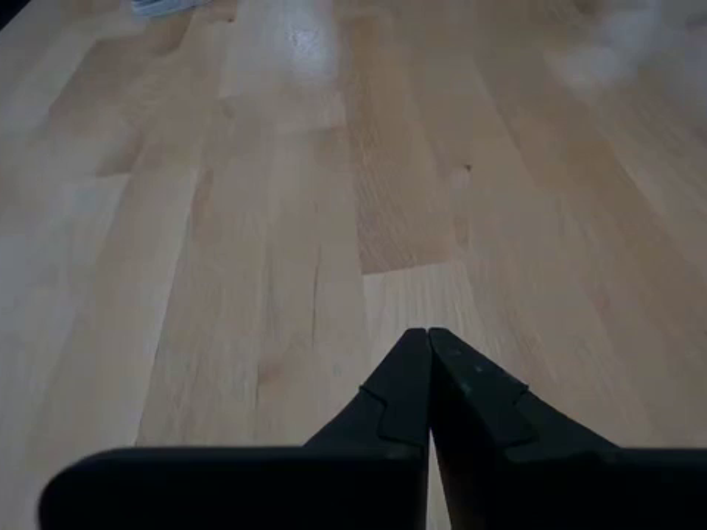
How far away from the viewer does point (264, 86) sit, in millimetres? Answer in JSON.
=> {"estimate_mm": 327}
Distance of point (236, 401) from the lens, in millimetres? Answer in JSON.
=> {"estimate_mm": 176}
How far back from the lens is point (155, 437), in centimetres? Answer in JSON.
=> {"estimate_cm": 17.2}
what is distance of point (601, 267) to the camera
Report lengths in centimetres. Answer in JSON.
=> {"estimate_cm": 18.6}
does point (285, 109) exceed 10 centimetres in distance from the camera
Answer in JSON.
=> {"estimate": true}
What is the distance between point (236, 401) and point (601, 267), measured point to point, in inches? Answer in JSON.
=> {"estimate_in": 5.9}
